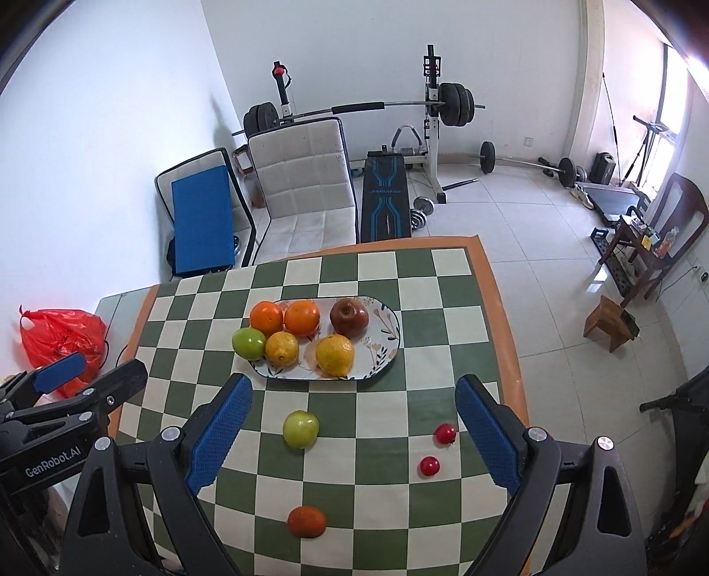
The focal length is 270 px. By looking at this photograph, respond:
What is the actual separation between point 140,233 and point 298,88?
5.204 ft

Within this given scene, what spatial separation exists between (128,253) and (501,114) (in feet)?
9.14

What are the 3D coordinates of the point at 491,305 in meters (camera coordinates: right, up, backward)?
(0.272, -0.009, -0.487)

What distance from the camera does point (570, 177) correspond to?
5.637 ft

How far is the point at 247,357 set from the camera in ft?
1.43

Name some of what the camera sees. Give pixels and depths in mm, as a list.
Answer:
- table (448, 337): 468 mm

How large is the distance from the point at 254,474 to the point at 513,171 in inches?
110.84

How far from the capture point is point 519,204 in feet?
5.76

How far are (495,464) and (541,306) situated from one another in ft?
5.12

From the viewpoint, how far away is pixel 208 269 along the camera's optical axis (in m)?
1.06

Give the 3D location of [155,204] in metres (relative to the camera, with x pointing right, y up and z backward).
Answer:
(-0.955, 0.465, -1.011)

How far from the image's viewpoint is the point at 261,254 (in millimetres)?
1100

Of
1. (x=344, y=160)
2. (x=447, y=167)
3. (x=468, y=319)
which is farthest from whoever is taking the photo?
(x=447, y=167)

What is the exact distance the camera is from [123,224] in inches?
31.95

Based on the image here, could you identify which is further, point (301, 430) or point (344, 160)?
point (344, 160)

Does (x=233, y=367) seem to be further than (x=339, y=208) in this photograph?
No

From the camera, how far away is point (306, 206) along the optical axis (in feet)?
3.92

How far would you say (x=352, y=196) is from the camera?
3.803 feet
